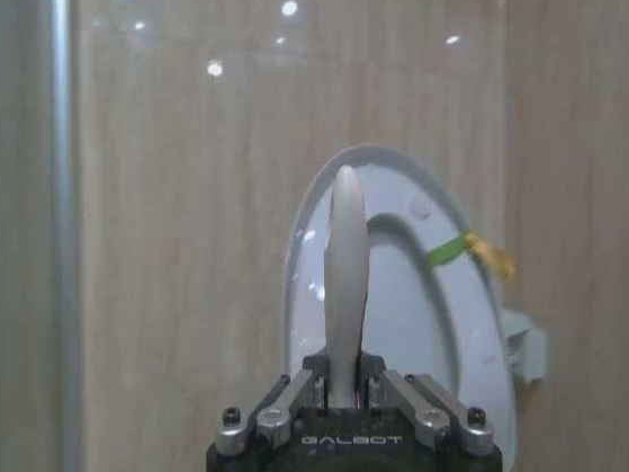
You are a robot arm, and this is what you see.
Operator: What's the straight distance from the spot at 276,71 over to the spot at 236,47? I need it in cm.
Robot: A string stretched from the spot at 276,71 to the spot at 236,47 would measure 10.1 cm.
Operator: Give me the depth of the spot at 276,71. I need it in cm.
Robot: Looking through the camera, the spot at 276,71 is about 91.8 cm away.
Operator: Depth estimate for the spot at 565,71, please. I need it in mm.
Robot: The spot at 565,71 appears at a camera distance of 854 mm.
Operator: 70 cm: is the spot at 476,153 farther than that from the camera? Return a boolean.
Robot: True
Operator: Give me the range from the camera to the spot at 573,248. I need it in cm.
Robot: The estimated depth of the spot at 573,248 from the camera is 82.0 cm.
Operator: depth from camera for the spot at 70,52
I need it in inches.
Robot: From where the picture was taken, the spot at 70,52 is about 32.0 in away.
